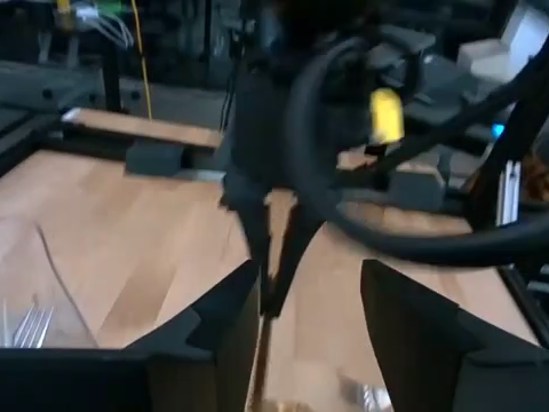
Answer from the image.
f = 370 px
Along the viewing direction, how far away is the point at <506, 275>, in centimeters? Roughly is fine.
Roughly 51 centimetres.
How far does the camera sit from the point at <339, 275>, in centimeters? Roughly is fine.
That's 46 centimetres.
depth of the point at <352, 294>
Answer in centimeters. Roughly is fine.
44 centimetres or so.
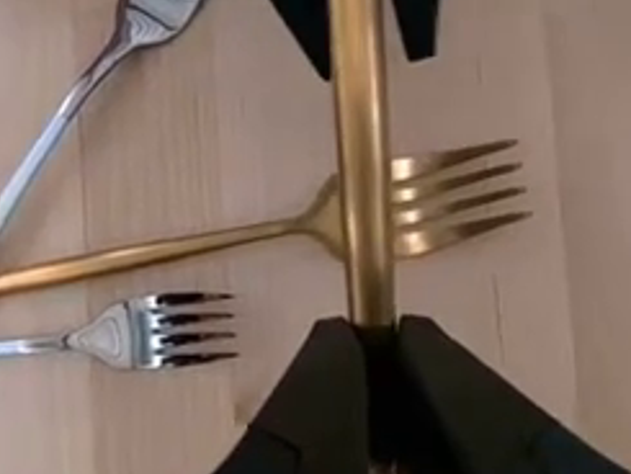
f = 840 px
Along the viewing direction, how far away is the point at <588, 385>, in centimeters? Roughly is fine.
Roughly 22 centimetres.
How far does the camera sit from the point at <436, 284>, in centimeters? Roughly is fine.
That's 23 centimetres.
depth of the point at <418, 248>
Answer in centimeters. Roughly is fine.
23 centimetres or so.
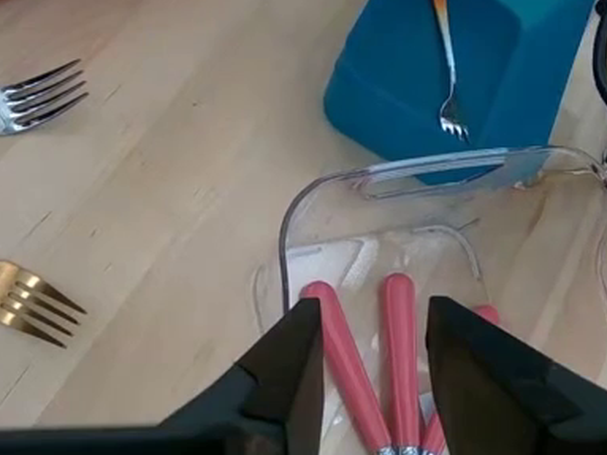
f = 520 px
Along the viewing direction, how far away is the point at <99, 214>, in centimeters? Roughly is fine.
Roughly 28 centimetres.
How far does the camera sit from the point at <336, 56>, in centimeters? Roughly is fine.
That's 34 centimetres.
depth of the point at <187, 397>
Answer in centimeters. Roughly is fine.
27 centimetres or so.
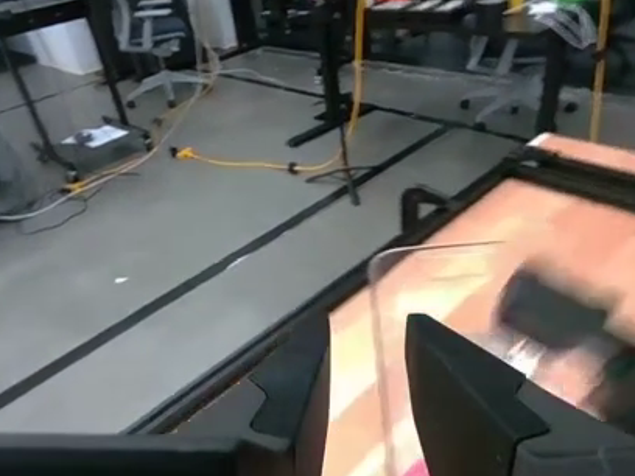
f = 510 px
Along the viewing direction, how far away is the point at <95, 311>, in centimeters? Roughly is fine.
Roughly 198 centimetres.
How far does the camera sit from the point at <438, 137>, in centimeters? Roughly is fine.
That's 296 centimetres.
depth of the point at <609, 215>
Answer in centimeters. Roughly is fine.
65 centimetres or so.
